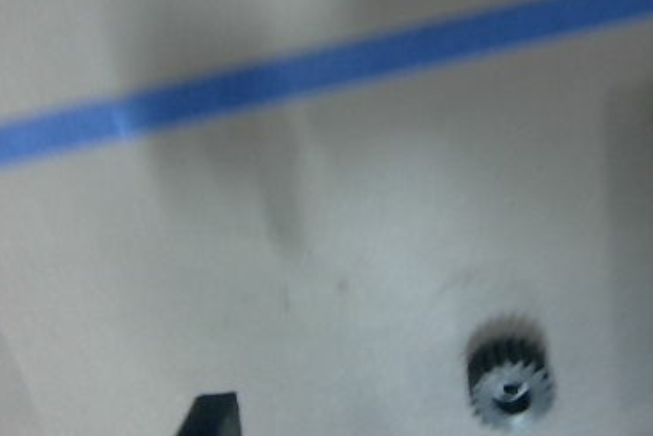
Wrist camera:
Input: How far does the hand have to reach forward to get level with the small black toothed gear at (511, 383)? Tell me briefly.
Output: 0.046 meters forward.
Input: How far is the small black toothed gear at (511, 383) displaced sideways from the gripper fingers? Reply in plain English.
Output: Roughly 0.010 meters to the right for the small black toothed gear at (511, 383).
